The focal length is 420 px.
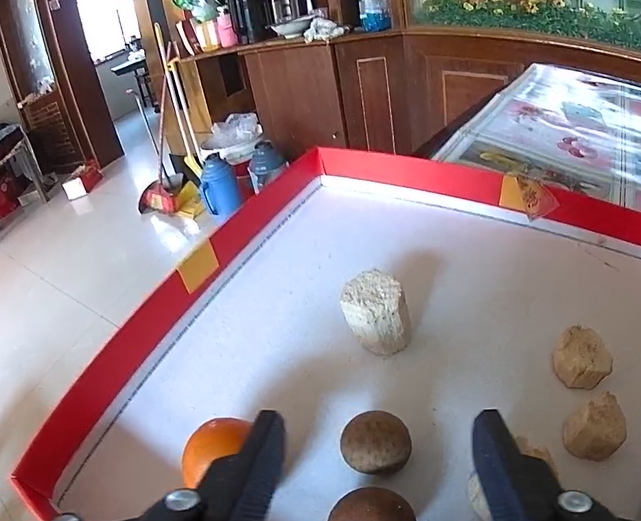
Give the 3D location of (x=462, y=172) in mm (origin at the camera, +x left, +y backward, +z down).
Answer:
(-83, -239, -54)

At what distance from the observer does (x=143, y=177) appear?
8.649 feet

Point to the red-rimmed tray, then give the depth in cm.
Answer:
[121,342], 16.6 cm

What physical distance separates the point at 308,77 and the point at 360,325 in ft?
4.611

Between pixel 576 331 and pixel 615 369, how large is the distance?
28 millimetres

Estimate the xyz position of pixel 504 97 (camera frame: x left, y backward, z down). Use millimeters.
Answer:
(-201, -426, -193)

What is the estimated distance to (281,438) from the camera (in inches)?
4.17

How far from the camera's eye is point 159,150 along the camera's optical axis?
6.890 feet

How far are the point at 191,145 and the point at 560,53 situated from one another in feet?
5.430

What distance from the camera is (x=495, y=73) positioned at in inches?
46.31

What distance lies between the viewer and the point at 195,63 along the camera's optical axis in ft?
5.661

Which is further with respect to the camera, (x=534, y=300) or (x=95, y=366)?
(x=534, y=300)

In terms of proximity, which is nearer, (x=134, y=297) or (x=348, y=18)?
(x=348, y=18)

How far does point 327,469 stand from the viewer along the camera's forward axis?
0.133m

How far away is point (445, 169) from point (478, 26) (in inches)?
47.96

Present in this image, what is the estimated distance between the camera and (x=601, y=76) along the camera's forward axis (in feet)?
1.727

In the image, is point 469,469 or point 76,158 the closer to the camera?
point 469,469

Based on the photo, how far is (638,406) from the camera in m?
0.127
